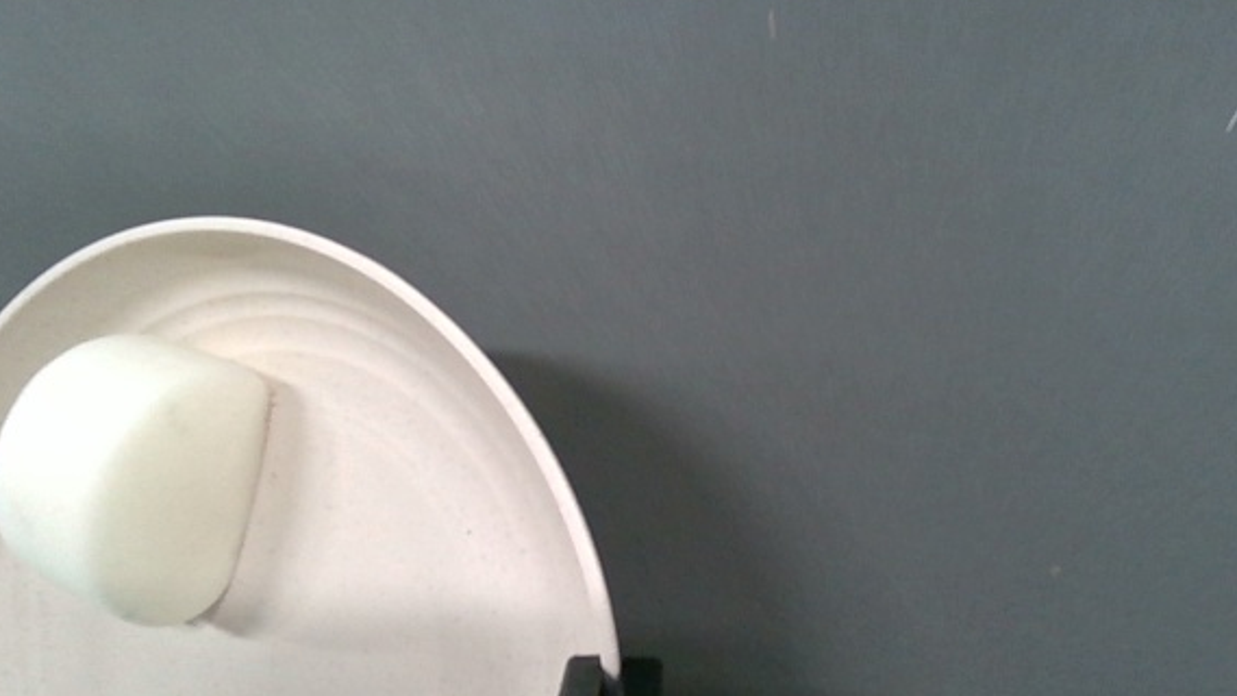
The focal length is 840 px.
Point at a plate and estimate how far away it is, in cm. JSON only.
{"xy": [409, 618], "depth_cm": 18.3}
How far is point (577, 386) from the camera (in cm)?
23.0
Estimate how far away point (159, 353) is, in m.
0.17
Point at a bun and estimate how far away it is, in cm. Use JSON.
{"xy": [127, 473], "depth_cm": 15.7}
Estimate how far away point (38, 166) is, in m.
0.28
